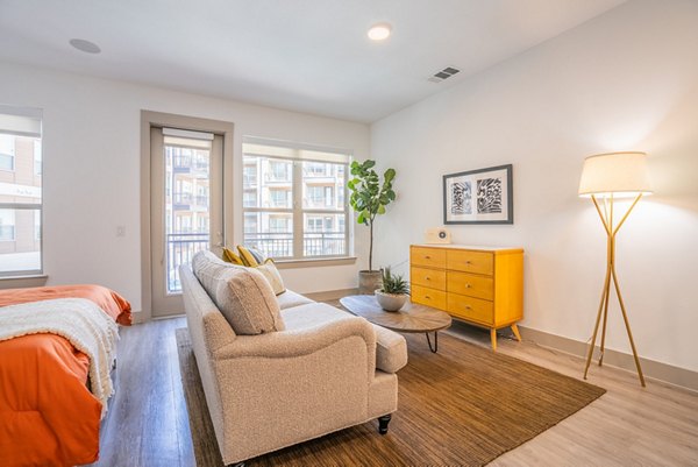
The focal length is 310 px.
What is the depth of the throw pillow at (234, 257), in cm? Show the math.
Endpoints: (221, 256), (244, 263)
True size ≈ 21.0 cm
Apparent size = √((244 - 221)² + (263 - 256)²) = 24 px
Distance = focal length × true size / apparent size = 310 × 21.0 / 24 = 271.2 cm
